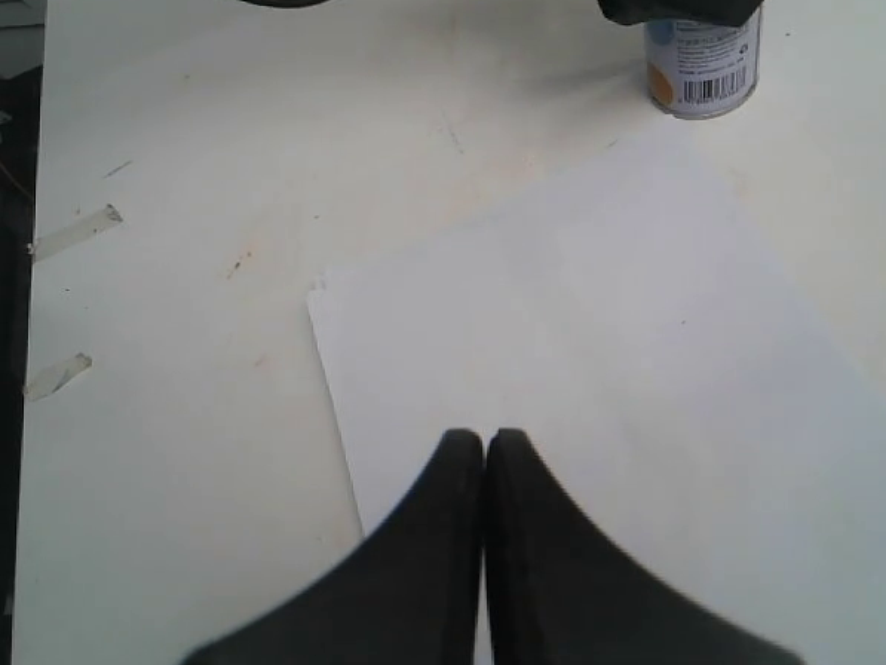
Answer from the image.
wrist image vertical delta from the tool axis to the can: 62 mm up
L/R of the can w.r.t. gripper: right
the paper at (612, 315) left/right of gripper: right
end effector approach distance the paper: 231 mm
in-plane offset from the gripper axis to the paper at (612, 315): 68 mm right / 51 mm down
